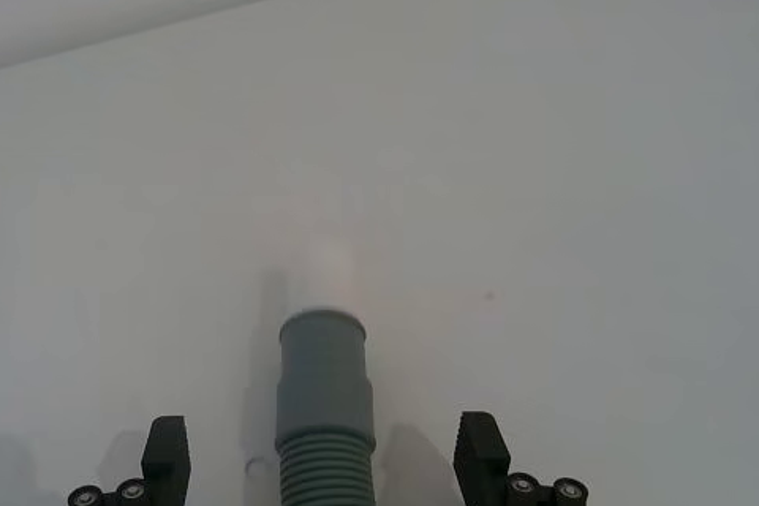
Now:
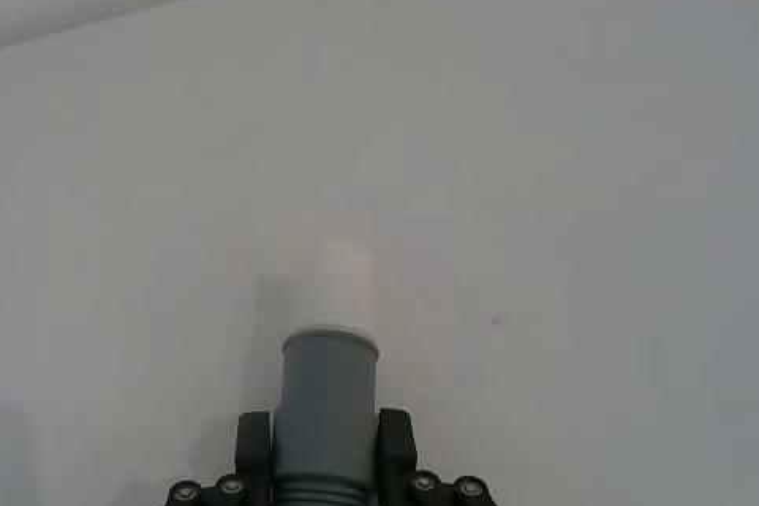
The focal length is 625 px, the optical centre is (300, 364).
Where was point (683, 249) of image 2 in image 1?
[656, 234]
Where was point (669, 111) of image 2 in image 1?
[645, 116]
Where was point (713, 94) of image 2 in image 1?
[685, 101]
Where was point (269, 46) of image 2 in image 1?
[285, 61]
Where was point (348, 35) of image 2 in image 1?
[356, 51]
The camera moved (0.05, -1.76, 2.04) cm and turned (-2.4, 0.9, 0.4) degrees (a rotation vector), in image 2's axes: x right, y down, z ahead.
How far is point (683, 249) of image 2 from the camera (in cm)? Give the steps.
In image 1: (656, 234)
Lens distortion: small
With the camera's turn undone = (656, 234) rotated by (2.4, -0.9, -0.4) degrees = (645, 205)
Parallax in y = 205 - 249 = -44 px
Pixels from centre = 205 - 364 = -159 px
Depth = (focal length * move down - pixels from centre * move ahead) / parallax = (625 * (-1.76) - (-159) * 2.04) / (-44) = (-1100 - (-324.36)) / (-44) = -775.64 / (-44) = 17.6 cm
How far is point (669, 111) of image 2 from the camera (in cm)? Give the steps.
In image 1: (645, 116)
Lens distortion: small
With the camera's turn undone = (645, 116) rotated by (2.4, -0.9, -0.4) degrees = (636, 85)
Parallax in x = 636 - 669 = -33 px
Pixels from centre = 636 - 300 = 336 px
Depth = (focal length * move right - pixels from centre * move ahead) / parallax = (625 * 0.05 - 336 * 2.04) / (-33) = (31.25 - 685.44) / (-33) = -654.19 / (-33) = 19.8 cm
